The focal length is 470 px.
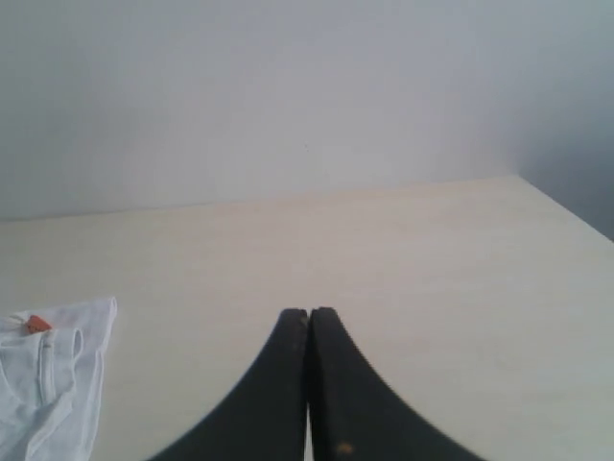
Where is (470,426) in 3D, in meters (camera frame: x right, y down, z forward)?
(0.121, 0.157, 0.350)

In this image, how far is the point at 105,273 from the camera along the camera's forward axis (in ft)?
1.793

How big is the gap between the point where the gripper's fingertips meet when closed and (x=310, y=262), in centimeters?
43.1

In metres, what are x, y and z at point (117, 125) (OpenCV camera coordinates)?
(-0.246, -0.115, 0.625)

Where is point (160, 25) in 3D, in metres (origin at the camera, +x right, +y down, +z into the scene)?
(-0.171, -0.221, 0.564)

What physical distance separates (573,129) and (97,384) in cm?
70.3

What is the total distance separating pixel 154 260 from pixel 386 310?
0.280m

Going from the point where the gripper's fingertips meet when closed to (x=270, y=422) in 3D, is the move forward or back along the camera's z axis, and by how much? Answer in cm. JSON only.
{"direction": "back", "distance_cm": 5.0}

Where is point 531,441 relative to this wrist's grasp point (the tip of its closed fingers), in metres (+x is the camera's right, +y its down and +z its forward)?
(0.158, 0.128, 0.217)

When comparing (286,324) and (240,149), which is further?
(240,149)

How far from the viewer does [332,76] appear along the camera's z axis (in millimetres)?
620

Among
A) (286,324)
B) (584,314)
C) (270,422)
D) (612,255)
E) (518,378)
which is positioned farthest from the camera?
(612,255)

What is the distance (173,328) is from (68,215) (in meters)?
0.330

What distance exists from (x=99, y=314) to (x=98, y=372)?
7.5cm

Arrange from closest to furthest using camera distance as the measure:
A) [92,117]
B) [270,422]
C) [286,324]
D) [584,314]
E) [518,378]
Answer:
[270,422], [286,324], [518,378], [584,314], [92,117]

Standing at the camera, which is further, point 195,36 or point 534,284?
point 195,36

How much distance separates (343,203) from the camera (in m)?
0.688

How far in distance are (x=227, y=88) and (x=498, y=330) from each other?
0.425 meters

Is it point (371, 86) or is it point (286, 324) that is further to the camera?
point (371, 86)

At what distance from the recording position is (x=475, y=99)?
2.173 ft

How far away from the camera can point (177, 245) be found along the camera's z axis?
1.961ft

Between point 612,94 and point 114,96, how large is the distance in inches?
27.08

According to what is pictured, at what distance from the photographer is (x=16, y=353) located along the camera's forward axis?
1.302 ft

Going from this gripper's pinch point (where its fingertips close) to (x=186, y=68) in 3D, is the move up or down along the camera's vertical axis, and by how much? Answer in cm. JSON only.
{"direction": "up", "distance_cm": 21.4}

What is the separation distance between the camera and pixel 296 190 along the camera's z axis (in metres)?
0.710

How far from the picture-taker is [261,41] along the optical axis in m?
0.586

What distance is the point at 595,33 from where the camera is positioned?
63.2 centimetres
